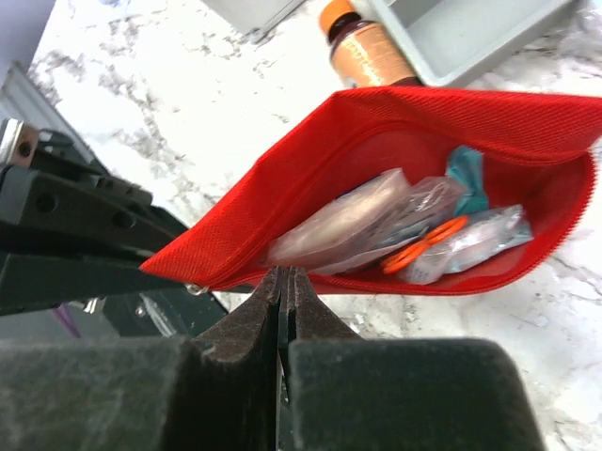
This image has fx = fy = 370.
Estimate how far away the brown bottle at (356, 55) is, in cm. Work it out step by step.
Physical span ≈ 4.0 cm
Edge pixels: (336, 70), (388, 34)
Span in the image = √((388 - 336)² + (70 - 34)²) = 63 px
Depth = focal length · physical span / span in the image = 370 · 4.0 / 63 = 23.5 cm
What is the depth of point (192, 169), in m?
0.37
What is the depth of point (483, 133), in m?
0.12
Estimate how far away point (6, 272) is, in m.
0.13
